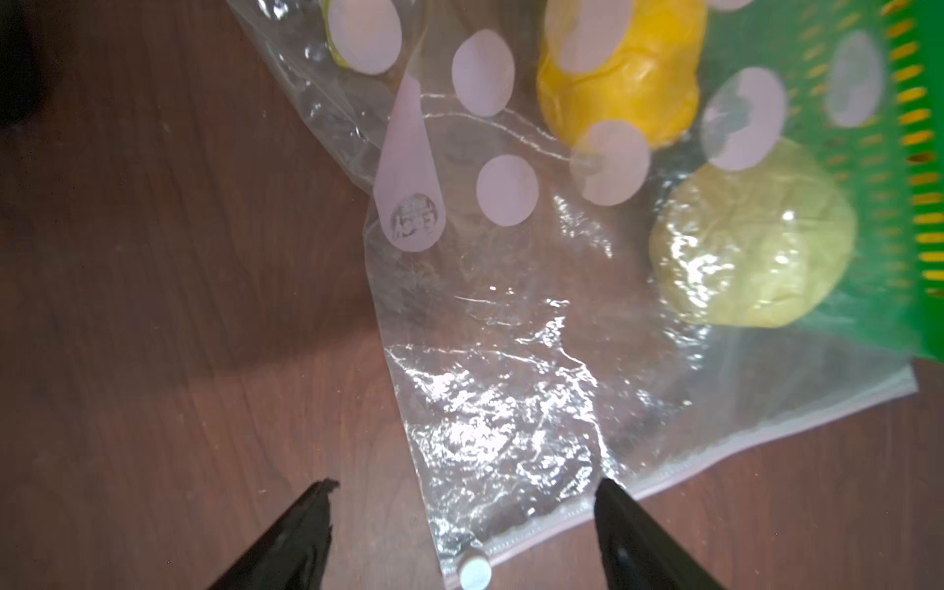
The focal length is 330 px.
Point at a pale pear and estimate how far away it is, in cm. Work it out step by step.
Location: (752, 245)
Edge pixels: (730, 170), (781, 326)
Size in pixels = √((781 − 730)² + (326 − 170)²) = 164 px
Physical size ≈ 6.5 cm
Depth = focal length × physical size / size in pixels = 330 × 6.5 / 164 = 13.1 cm
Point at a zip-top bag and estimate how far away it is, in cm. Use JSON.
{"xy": [500, 357], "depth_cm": 16.6}
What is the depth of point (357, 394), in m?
0.151
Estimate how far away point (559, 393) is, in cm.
17.5
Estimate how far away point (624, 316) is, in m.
0.182
